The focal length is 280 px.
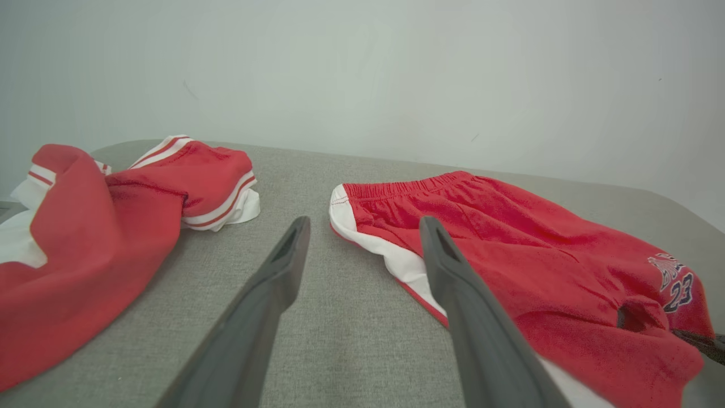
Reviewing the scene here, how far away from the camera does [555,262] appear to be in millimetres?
200

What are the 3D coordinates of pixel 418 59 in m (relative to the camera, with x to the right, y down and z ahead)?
(0.102, -0.245, 0.493)

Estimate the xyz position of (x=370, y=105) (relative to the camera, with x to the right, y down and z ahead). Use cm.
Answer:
(1.6, -17.4, 53.1)

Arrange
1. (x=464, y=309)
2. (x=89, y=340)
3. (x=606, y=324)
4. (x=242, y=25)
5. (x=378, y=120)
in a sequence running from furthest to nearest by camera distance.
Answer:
(x=378, y=120) > (x=242, y=25) > (x=606, y=324) > (x=89, y=340) > (x=464, y=309)

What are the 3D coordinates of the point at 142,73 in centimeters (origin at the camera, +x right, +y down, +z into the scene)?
(-37.8, -21.1, 46.2)

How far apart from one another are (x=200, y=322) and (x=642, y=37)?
83.5cm

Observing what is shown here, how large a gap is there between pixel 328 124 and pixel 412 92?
0.568ft

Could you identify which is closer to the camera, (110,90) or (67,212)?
(67,212)

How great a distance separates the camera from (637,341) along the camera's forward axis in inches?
6.50

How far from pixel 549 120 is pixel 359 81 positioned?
1.379ft

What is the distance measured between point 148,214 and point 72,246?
0.145 ft

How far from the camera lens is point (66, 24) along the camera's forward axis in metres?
0.408

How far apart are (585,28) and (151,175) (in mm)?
706

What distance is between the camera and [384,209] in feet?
0.799

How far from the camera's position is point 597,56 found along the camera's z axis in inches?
20.52

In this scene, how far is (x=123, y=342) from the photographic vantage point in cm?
16.0

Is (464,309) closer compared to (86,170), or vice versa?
(464,309)

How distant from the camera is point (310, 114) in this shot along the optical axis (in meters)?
0.528

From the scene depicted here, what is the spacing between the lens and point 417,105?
21.23 inches

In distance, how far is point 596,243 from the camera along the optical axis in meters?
0.244

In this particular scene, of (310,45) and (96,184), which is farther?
(310,45)

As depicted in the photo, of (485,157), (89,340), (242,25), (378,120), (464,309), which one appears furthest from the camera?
(485,157)
